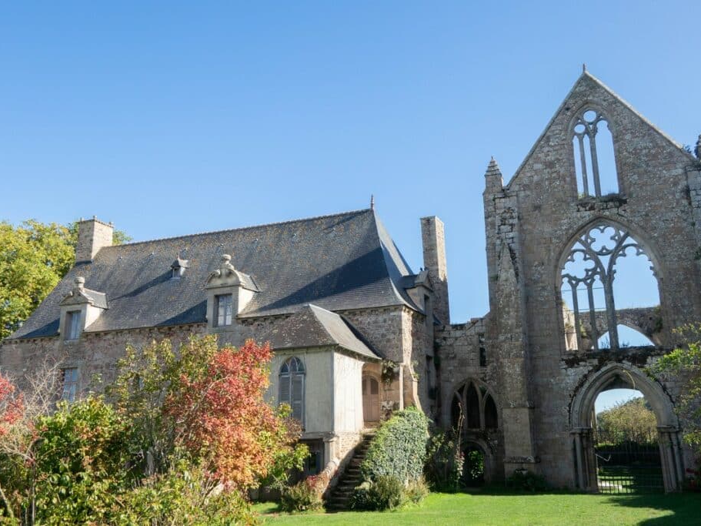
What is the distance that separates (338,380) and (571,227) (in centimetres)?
948

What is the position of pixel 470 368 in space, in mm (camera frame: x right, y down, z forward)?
(4223, 3709, 23382)

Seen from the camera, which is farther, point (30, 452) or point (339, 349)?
point (339, 349)

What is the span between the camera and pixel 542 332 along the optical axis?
2164cm

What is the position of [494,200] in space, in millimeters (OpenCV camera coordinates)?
(5028, -2176, 23205)

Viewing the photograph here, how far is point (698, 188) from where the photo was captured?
20.7m

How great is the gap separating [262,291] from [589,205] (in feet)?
38.9

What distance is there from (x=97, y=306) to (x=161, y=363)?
41.5 feet

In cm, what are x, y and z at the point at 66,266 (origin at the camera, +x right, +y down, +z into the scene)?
(-1464, 20, 3483)

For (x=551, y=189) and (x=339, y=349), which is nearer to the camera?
(x=339, y=349)

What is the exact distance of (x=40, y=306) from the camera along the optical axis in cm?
2852

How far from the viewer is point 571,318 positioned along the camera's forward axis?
90.3ft

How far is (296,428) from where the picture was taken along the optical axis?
1720 cm

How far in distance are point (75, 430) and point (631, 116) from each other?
1954cm

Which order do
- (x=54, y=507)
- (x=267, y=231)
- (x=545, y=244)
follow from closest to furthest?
(x=54, y=507) → (x=545, y=244) → (x=267, y=231)

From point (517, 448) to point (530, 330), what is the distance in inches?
150

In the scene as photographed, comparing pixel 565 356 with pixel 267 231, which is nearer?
pixel 565 356

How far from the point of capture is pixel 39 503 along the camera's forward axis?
10544 mm

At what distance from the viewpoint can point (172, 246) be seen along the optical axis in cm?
2904

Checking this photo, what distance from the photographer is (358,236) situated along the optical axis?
25438mm

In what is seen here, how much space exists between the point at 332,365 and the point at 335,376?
0.34 meters

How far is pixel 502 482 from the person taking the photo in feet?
71.6

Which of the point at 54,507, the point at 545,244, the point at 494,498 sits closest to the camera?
the point at 54,507
